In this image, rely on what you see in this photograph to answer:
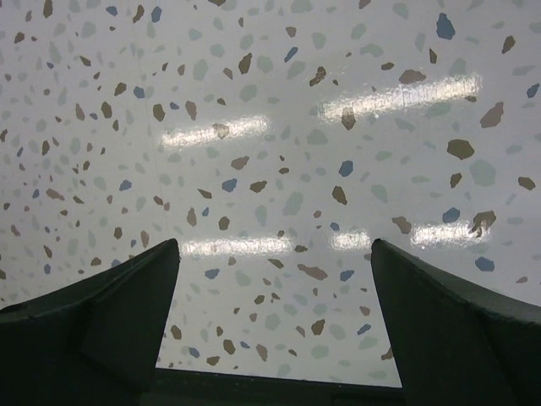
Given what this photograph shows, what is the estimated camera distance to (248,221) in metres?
0.349

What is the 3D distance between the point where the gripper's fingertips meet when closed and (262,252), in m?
0.202

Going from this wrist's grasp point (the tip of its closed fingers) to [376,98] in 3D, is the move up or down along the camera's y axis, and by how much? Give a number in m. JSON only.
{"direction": "up", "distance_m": 0.115}

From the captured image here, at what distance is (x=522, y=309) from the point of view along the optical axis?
0.246 feet

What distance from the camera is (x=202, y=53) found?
0.334 metres

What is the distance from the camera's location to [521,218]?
273mm

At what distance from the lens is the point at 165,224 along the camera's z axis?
0.381 meters

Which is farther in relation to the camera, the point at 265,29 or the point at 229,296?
the point at 229,296

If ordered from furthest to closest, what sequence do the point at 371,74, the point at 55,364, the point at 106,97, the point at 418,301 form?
the point at 106,97 → the point at 371,74 → the point at 418,301 → the point at 55,364

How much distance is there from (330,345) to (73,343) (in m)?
0.309

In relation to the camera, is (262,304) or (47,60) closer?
(262,304)

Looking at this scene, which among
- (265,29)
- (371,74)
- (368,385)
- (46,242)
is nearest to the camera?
(371,74)

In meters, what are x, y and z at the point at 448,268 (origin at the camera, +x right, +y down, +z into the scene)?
(0.154, 0.054, 0.296)

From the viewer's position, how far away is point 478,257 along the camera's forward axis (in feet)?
0.944

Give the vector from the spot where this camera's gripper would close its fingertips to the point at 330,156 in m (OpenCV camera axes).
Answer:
(0.052, -0.067, 0.163)

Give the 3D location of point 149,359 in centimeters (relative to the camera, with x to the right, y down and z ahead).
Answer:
(-4.5, 5.3, 11.6)

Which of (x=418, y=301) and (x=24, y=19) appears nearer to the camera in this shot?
(x=418, y=301)

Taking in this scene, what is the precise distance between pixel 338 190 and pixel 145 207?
223 mm

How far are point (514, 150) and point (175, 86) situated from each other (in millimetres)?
321

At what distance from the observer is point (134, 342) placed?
10.4cm

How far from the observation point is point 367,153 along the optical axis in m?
0.302

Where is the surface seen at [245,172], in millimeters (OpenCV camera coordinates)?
(-32, -36, 340)

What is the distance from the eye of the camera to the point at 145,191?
0.382 m

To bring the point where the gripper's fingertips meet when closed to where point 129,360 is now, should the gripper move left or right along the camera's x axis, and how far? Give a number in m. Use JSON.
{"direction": "left", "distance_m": 0.044}

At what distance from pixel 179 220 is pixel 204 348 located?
15.6 centimetres

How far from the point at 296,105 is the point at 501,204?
7.80 inches

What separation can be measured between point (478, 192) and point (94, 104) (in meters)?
0.412
